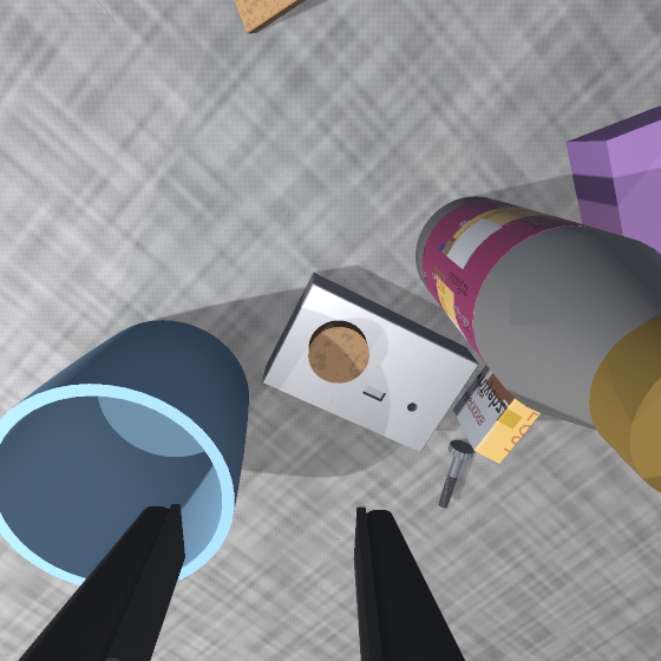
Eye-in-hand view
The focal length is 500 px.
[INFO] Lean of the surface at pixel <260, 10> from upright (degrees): 57
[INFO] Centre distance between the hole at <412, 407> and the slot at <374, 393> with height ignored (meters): 0.018
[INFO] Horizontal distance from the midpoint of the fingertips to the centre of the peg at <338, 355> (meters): 0.019
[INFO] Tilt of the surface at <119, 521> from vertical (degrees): 3
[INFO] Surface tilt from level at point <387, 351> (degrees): 0
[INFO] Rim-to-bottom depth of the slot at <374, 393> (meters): 0.003
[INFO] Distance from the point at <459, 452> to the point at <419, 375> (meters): 0.050
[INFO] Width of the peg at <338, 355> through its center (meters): 0.024
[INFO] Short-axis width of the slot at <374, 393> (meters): 0.004
